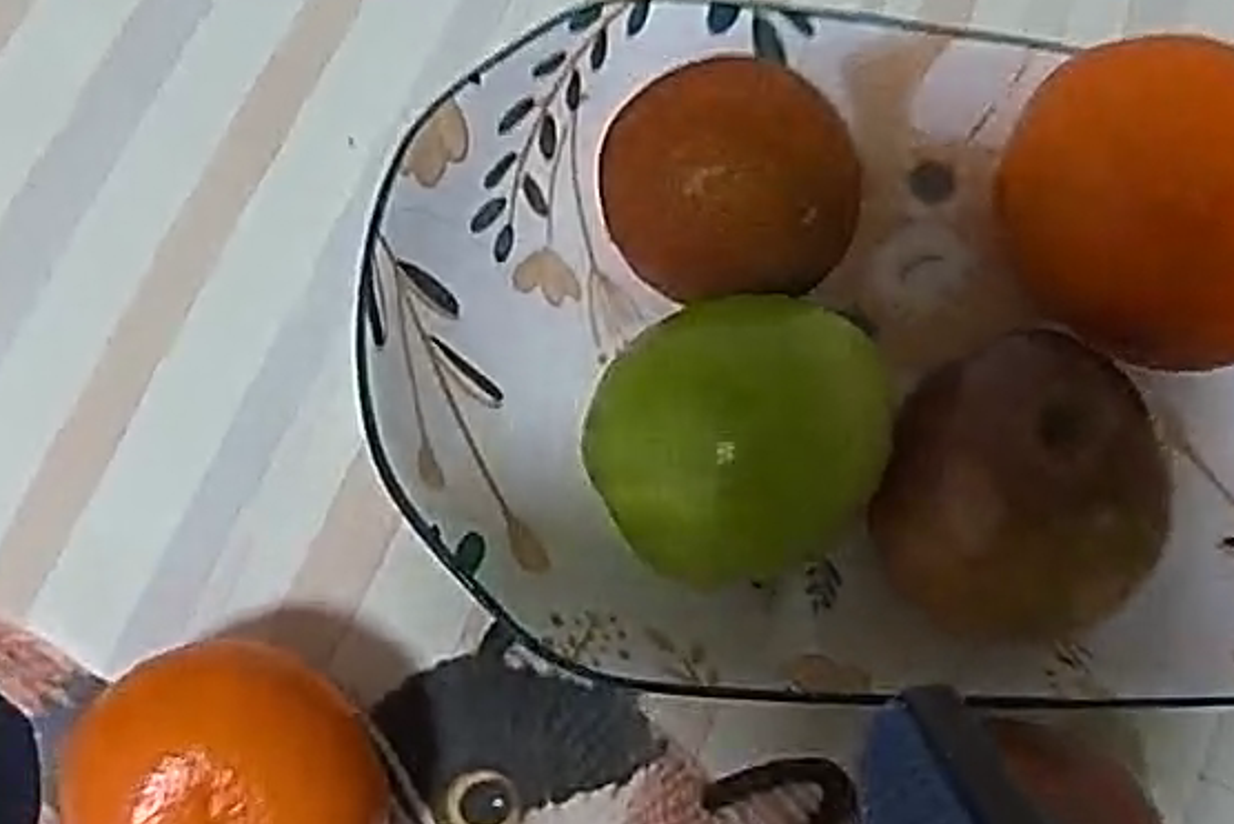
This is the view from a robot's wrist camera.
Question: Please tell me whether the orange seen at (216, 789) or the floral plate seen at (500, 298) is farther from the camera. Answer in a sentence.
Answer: I think the floral plate.

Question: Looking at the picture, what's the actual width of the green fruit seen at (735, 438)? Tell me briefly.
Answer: Around 2.4 in across.

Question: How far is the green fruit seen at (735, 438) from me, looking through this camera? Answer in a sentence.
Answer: The depth is 9.8 in.

